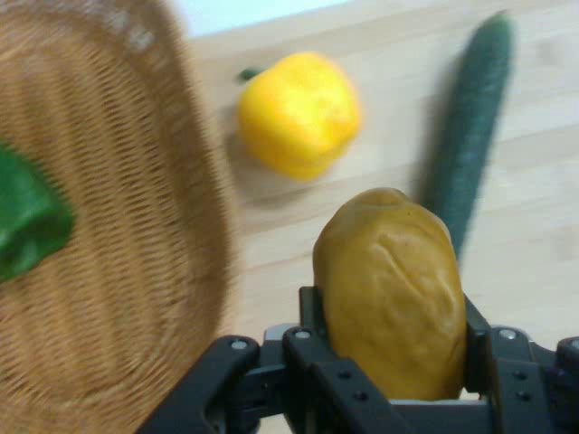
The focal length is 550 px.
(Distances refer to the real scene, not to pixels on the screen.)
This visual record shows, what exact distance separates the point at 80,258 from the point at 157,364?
9.3cm

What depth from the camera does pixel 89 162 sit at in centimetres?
40.0

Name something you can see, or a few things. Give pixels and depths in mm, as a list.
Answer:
- yellow-brown potato [392,291]: 145 mm

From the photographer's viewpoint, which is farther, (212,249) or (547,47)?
(547,47)

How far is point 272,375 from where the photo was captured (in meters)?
0.130

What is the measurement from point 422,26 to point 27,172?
30.4cm

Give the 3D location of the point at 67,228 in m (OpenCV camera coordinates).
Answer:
(-0.153, 0.008, 0.378)

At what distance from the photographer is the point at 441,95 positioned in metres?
0.412

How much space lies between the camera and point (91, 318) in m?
0.381

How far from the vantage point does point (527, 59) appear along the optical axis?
16.38 inches

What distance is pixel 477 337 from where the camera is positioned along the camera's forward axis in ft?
0.473

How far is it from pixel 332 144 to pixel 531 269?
0.168 m

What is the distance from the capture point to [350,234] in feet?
0.514

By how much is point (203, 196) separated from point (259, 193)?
0.050m

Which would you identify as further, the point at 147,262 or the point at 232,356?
the point at 147,262

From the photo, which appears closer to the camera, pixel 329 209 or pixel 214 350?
pixel 214 350

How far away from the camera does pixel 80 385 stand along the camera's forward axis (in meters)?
0.373

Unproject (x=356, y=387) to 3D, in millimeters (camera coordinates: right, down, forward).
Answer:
(13, 33, 105)
